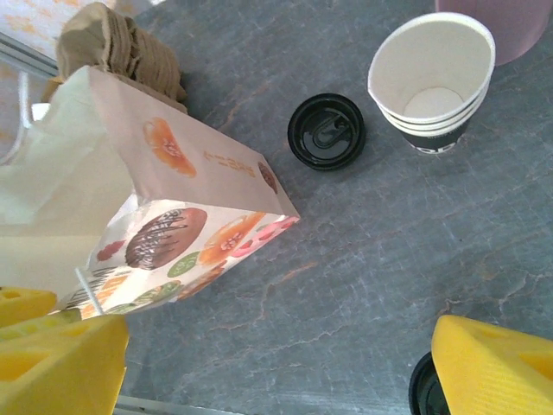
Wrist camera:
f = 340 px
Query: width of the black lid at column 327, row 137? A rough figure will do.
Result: About 4 inches.
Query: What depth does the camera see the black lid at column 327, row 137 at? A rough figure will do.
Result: I'd say 16 inches.
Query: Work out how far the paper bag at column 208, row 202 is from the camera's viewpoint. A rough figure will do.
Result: 10 inches.
